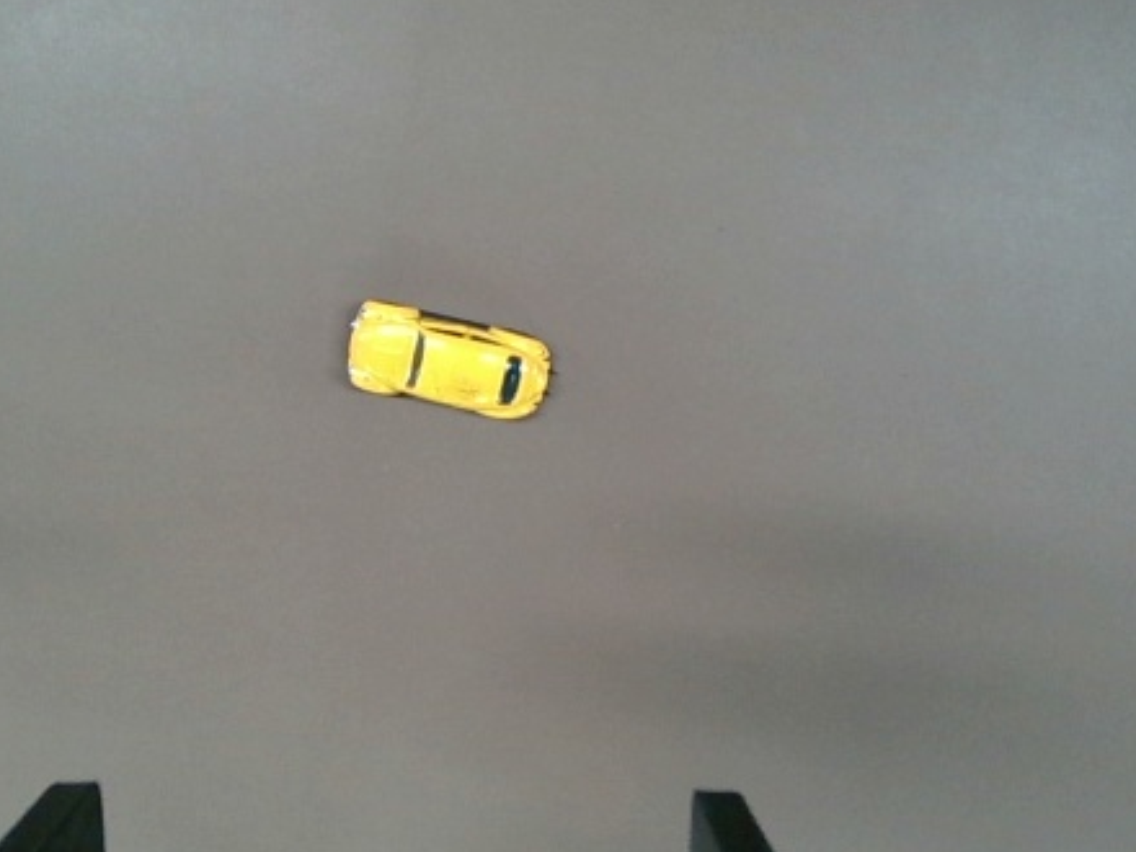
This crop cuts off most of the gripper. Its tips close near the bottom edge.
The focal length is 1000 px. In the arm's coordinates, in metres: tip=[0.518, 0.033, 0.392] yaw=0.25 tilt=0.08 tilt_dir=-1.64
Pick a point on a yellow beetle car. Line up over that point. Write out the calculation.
Yellow beetle car: at (460, 365)
Spot straight below the gripper: (462, 417)
Offset right in the picture ≈ 0.001 m
Offset up in the picture ≈ 0.034 m
Picture right, in the arm's axes = (cos(yaw), sin(yaw)) = (cos(0.25), sin(0.25)) = (0.969, 0.247)
Picture up, in the arm's axes = (-sin(yaw), cos(yaw)) = (-0.247, 0.969)
Move = offset right * picture right + offset up * picture up = 0.001 * (0.969, 0.247) + 0.034 * (-0.247, 0.969) = (-0.007, 0.033) m
Target = tip + move = (0.518, 0.033) + (-0.007, 0.033) = (0.511, 0.066) m
Distance to move = sqrt((-0.007)^2 + 0.033^2) = 0.034 m
Lined up before the move (within 0.02 m)? 0.034 >= 0.02, so no
